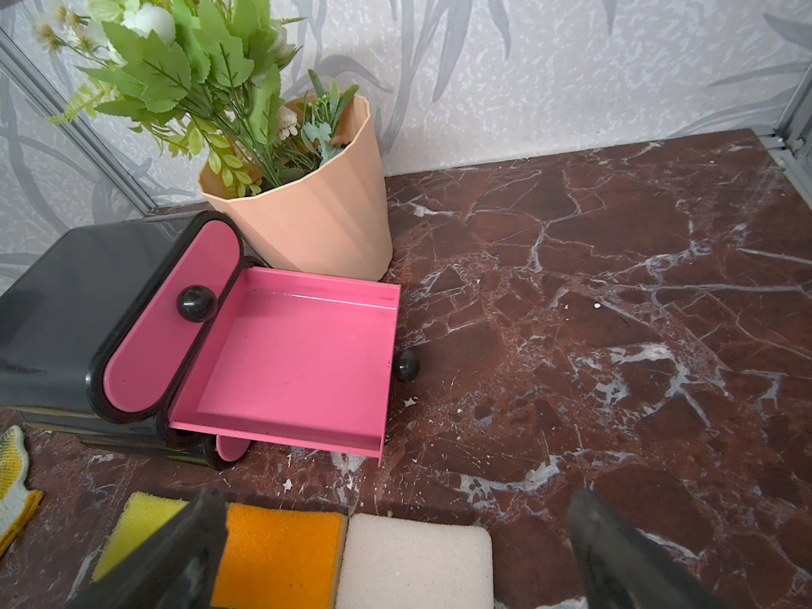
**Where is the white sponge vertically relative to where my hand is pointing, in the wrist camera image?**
Jog 18.4 cm down.

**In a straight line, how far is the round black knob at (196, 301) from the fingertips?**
roughly 25.7 cm

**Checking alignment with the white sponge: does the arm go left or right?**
Looks like right.

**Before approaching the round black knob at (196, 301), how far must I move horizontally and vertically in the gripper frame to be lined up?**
It's 16.6 cm left and 3.5 cm down.

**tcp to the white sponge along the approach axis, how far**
Still 8.4 cm.

